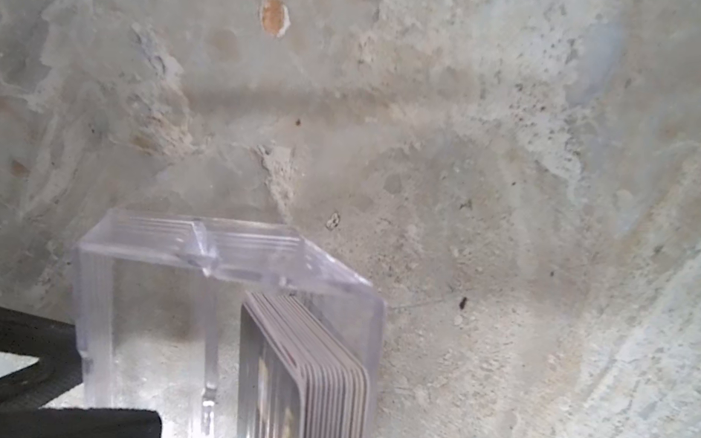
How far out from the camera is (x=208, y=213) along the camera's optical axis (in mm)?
151

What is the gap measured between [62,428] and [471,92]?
0.13m

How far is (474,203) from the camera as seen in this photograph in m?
0.15

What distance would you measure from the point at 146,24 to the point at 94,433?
10.4 cm

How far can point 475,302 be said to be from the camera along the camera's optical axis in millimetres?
151

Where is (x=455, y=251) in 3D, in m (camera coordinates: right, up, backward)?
(0.030, -0.010, -0.150)

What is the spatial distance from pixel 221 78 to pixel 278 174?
1.15 inches

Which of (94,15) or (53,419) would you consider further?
(94,15)

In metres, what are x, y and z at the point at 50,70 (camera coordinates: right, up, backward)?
(-0.087, 0.039, -0.150)

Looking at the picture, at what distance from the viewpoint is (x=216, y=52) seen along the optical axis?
0.486 ft

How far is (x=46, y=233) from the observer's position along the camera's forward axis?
0.501ft

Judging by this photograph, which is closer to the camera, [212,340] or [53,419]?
[53,419]

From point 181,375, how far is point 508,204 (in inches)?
4.38

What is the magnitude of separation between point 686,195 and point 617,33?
0.05 meters

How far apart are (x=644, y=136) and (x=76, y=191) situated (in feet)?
0.54

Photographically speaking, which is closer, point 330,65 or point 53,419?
point 53,419

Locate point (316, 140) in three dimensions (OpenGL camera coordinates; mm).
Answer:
(-11, 20, -149)

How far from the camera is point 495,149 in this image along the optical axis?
14.8cm

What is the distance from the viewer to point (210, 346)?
15.2 cm

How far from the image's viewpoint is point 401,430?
154 mm

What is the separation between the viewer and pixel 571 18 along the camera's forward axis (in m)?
0.14
